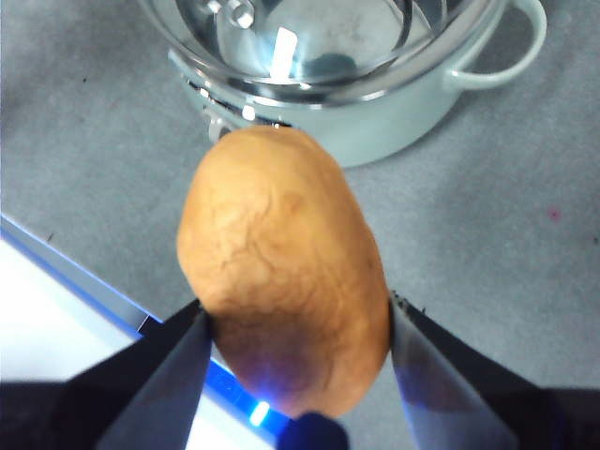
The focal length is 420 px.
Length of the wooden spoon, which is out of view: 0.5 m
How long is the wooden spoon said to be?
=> 0.5 m
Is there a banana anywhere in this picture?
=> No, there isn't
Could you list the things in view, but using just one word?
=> Cookware
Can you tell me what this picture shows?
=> A gripper holds an orange-brown, potato-like object above a grey surface, with a pale pot with a glass lid behind it and a white object with a blue edge at the lower left.
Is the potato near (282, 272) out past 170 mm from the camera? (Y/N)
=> N
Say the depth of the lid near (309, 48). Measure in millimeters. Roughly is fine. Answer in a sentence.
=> The distance between the lens and the lid near (309, 48) is 362 mm.
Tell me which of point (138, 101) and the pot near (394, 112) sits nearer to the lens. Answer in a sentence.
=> Of the two, point (138, 101) and the pot near (394, 112), the one nearest the camera is the pot near (394, 112).
